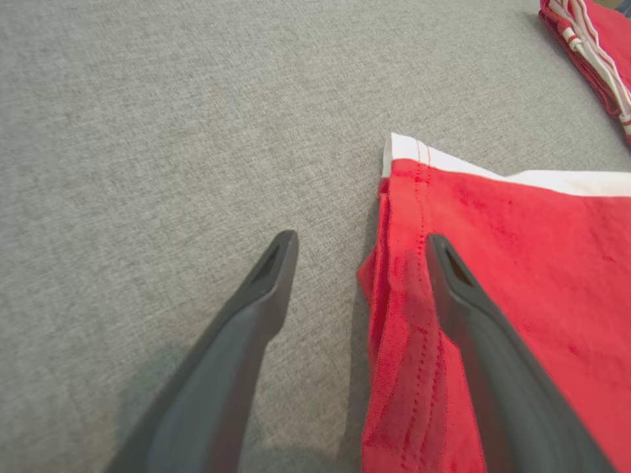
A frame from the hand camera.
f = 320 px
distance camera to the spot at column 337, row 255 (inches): 5
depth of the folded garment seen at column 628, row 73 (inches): 8
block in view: no
